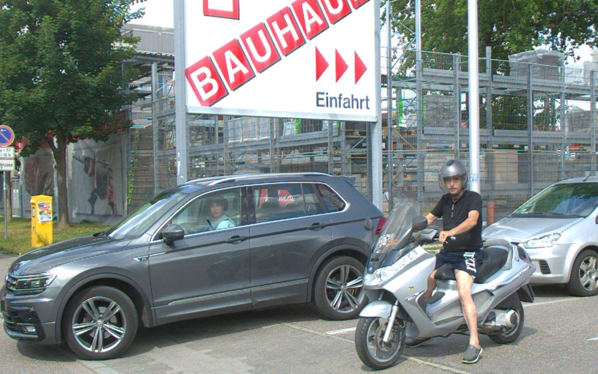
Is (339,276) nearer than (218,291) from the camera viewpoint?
No

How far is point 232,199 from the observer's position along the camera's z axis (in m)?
8.36

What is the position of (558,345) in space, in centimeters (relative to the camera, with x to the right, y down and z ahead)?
(233, 135, 671)

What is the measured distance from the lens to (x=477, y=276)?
663 cm

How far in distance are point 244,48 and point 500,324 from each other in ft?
24.8

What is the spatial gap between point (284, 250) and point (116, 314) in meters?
1.89

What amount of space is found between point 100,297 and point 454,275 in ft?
11.2

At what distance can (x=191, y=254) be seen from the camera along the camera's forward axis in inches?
306

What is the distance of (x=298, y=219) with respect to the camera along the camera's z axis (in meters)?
8.29

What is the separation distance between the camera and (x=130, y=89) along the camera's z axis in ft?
96.7

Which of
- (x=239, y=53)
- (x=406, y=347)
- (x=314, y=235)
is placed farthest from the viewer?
(x=239, y=53)

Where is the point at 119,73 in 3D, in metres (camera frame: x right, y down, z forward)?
(-6.16, -3.70, 26.19)

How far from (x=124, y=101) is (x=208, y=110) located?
1485cm

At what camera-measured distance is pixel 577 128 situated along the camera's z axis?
70.8ft

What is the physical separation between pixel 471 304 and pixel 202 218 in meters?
3.89

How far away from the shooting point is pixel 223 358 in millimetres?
7000

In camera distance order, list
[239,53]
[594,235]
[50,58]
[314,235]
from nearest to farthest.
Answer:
[314,235] → [594,235] → [239,53] → [50,58]

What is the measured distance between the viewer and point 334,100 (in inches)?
552

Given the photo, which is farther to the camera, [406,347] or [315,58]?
[315,58]

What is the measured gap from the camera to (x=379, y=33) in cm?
1453

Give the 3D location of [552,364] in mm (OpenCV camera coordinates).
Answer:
(2052, 1369, 6062)

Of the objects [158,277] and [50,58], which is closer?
[158,277]

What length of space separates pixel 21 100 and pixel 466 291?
807 inches
